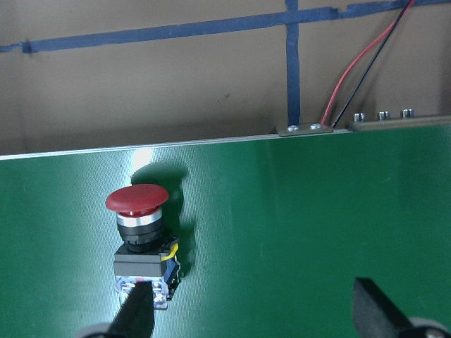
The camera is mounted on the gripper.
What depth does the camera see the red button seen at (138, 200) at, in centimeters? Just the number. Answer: 20.7
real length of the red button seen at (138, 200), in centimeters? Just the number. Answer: 4.0
